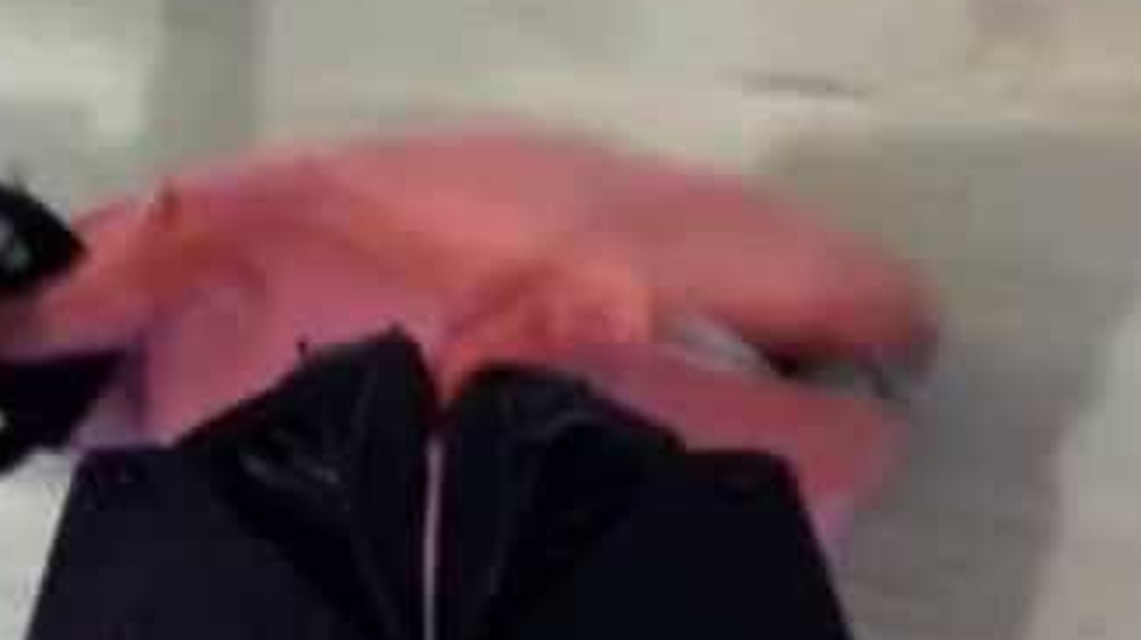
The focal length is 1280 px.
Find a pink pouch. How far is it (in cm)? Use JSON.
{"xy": [712, 260], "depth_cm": 25.8}
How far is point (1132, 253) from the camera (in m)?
0.286
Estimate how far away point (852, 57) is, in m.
0.304
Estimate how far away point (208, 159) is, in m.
0.353
